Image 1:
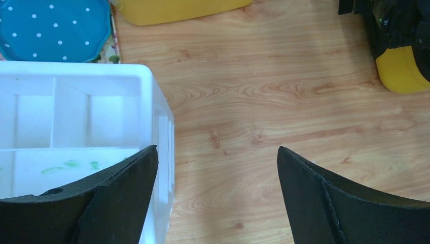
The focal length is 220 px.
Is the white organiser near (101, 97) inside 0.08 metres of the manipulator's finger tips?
No
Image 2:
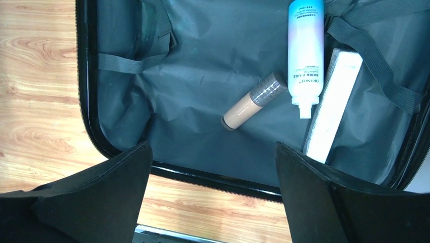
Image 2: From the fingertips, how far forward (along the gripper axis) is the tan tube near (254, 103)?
~0.141 metres
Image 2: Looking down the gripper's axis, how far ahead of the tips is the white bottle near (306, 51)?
~0.165 metres
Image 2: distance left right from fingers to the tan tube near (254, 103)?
Right 0.065 metres
